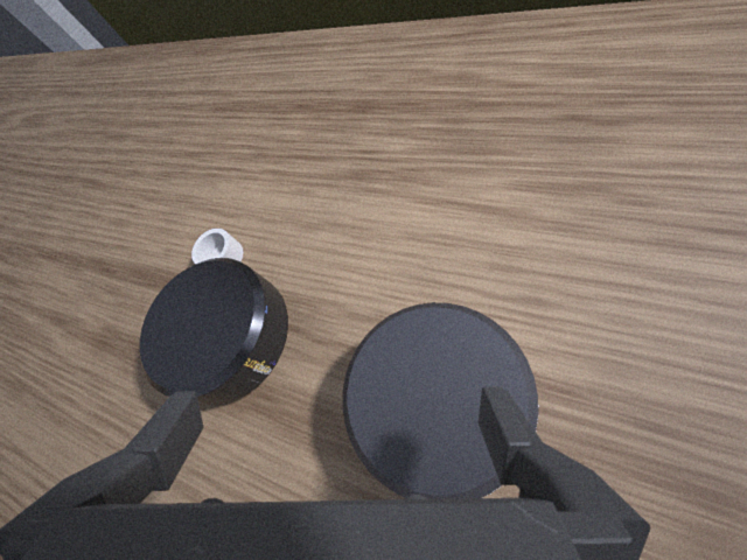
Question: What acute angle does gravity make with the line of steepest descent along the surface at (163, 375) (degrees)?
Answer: 90°

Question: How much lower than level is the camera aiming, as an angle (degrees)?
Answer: 60°

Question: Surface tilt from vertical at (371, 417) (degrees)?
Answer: 90°

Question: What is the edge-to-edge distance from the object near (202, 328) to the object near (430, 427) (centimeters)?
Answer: 5.5 centimetres

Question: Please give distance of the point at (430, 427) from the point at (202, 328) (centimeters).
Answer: 13.6 centimetres

